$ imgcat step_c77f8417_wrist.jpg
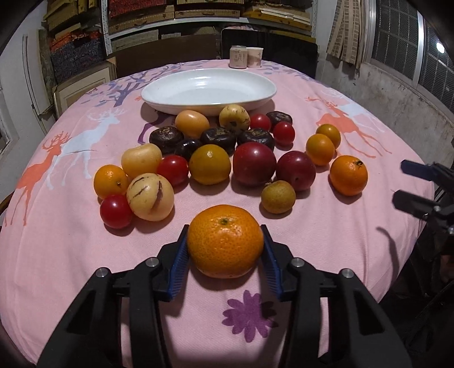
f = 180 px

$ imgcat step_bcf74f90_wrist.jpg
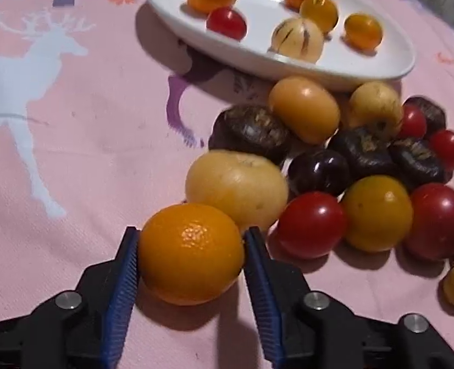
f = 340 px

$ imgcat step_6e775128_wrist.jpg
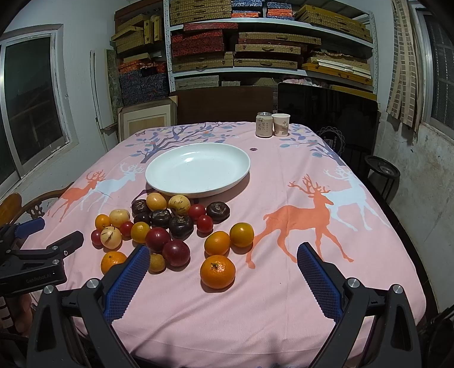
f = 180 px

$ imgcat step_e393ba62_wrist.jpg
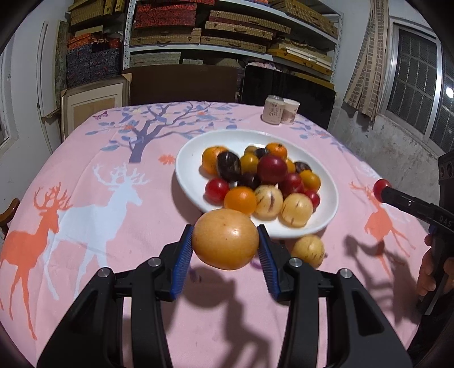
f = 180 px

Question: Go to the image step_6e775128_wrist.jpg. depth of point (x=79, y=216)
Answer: 12.9 inches

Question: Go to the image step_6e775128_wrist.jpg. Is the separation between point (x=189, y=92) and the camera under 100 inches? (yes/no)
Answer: yes

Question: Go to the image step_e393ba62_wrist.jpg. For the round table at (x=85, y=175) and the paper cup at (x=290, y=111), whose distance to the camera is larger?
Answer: the paper cup

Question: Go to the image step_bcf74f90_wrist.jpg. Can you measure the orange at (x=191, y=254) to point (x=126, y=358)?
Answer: 1.9 inches

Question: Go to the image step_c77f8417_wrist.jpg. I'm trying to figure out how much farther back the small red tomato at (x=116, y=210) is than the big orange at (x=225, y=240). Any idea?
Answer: 1.2 inches

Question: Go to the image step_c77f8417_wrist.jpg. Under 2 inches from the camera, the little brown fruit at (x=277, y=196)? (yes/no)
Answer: no

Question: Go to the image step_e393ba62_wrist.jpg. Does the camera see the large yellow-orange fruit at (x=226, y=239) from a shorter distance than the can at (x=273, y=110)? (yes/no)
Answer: yes

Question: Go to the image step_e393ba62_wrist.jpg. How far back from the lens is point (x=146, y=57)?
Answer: 37.7 inches

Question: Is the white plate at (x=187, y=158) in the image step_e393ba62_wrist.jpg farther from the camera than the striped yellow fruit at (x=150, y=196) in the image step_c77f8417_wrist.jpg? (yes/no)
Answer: yes

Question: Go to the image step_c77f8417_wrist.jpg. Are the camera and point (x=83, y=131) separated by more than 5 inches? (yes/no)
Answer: yes

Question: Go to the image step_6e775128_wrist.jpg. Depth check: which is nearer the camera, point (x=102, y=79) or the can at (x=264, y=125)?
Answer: the can at (x=264, y=125)

